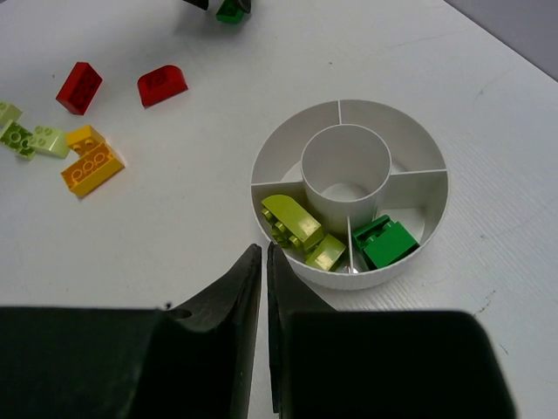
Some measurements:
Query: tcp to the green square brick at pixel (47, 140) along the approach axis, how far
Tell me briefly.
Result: Roughly 26.2 centimeters ahead of the tips.
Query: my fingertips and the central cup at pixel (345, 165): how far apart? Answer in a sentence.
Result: The central cup at pixel (345, 165) is 16.5 centimeters away.
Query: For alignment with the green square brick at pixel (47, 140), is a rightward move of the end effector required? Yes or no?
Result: no
